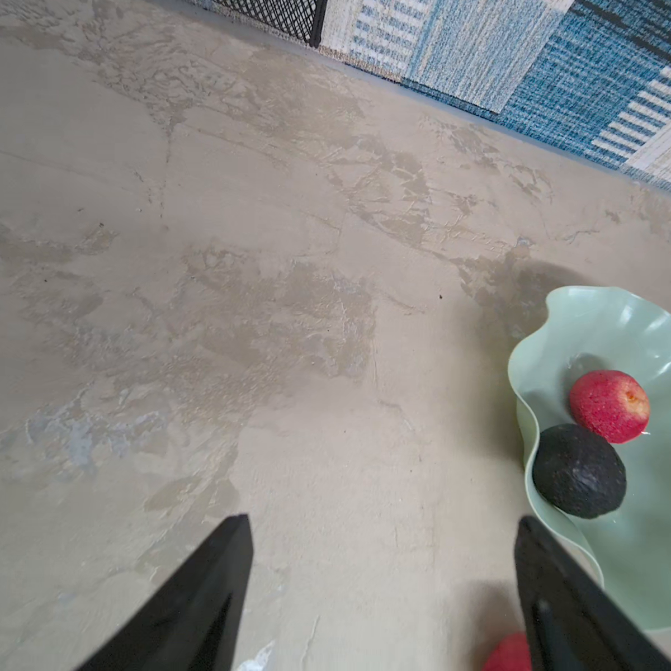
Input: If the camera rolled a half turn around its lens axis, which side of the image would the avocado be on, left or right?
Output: left
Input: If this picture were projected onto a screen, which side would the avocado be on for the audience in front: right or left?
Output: right
